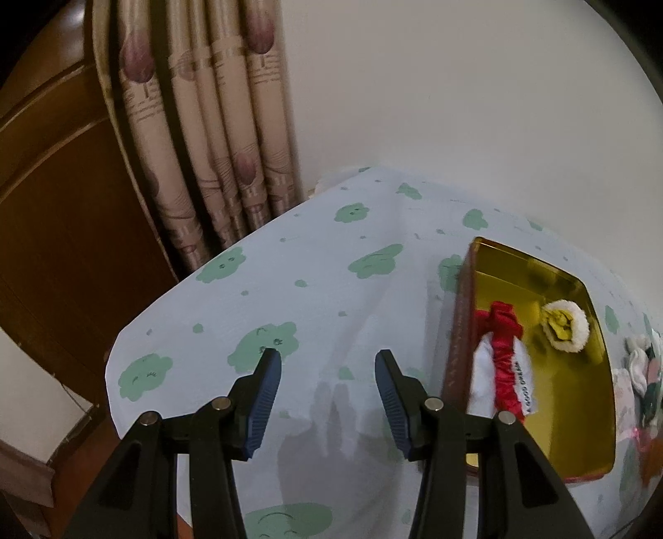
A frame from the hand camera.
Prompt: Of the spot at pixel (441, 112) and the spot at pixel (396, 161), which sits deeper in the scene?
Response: spot at pixel (396, 161)

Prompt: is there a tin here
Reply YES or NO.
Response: YES.

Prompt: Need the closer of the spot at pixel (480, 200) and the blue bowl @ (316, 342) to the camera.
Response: Not in view.

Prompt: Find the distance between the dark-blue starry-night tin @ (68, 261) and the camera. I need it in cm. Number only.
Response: Not in this picture.

